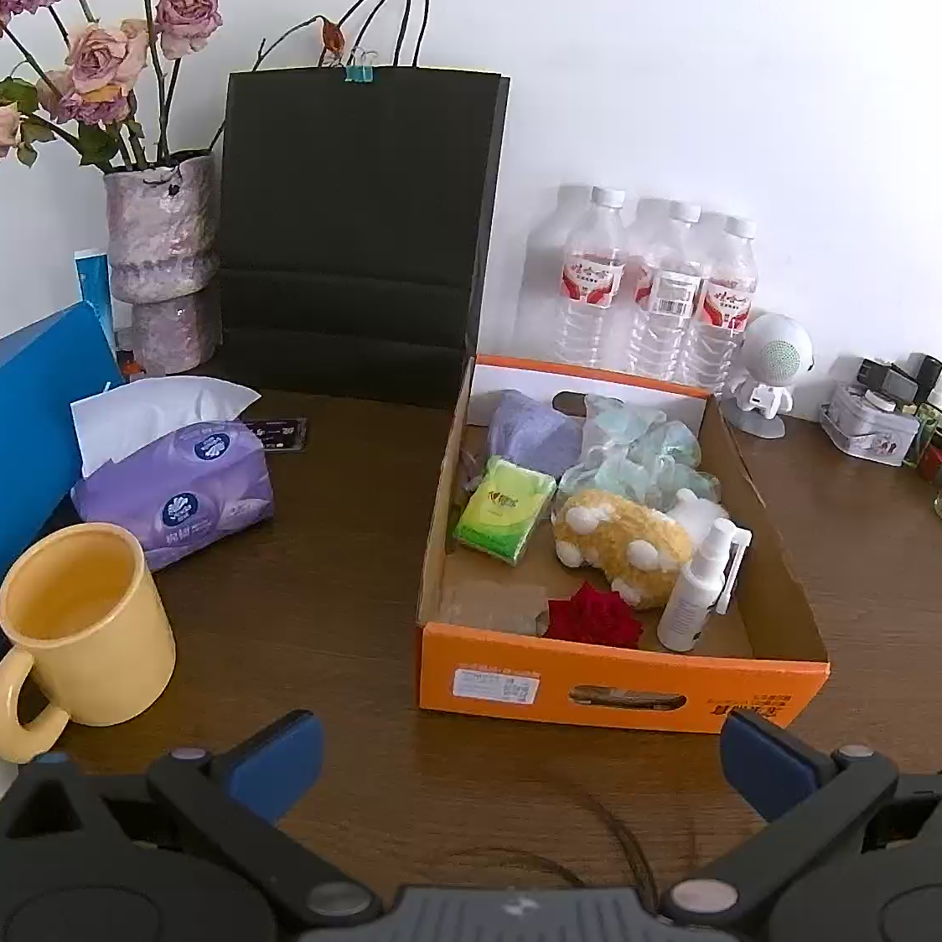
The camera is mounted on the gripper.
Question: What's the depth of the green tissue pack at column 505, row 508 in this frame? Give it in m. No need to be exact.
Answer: Around 0.44 meters.

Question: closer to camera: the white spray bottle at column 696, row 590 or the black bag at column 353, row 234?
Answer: The white spray bottle.

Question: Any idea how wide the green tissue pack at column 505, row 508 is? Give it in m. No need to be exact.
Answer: Around 0.05 meters.

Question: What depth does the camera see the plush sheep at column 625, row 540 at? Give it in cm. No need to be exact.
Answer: Around 41 centimeters.

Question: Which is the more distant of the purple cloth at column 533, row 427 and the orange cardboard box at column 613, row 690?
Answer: The purple cloth.

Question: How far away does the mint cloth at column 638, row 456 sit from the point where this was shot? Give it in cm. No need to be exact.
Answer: Around 50 centimeters.

